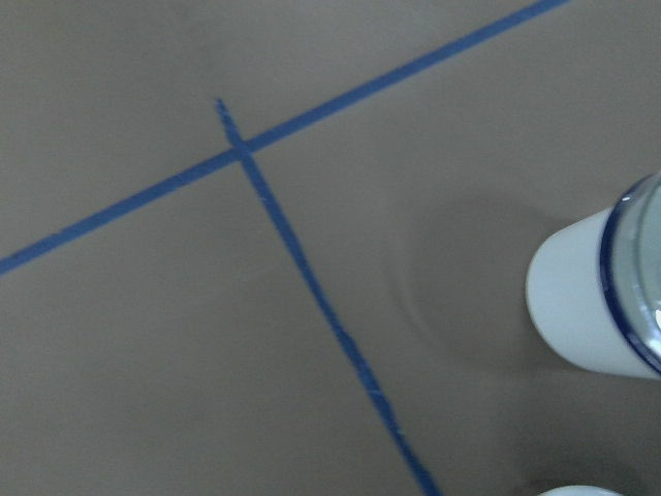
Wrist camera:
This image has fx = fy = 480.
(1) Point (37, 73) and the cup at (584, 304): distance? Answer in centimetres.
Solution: 37.9 cm
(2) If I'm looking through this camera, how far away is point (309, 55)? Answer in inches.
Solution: 13.5 in
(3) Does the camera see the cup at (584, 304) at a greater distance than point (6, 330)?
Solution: nope
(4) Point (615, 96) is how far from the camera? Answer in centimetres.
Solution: 34.7 cm
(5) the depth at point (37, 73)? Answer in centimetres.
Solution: 33.4 cm
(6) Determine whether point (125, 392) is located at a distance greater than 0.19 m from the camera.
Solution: yep
